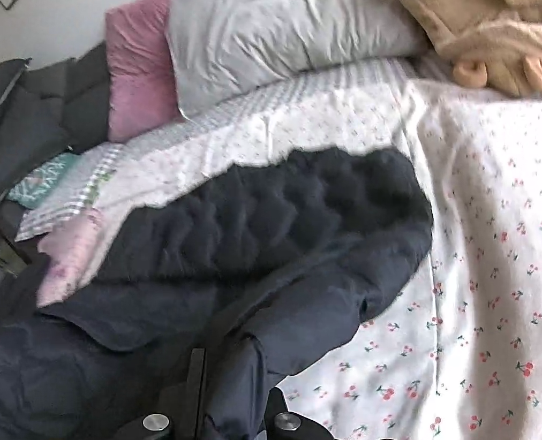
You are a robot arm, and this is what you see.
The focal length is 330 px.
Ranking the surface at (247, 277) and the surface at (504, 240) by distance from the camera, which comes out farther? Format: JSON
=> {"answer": "surface at (504, 240)"}
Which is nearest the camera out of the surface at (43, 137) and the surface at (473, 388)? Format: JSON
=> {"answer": "surface at (473, 388)"}
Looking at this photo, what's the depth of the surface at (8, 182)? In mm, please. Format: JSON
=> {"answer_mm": 1173}
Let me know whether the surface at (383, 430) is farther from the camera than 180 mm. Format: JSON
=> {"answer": true}
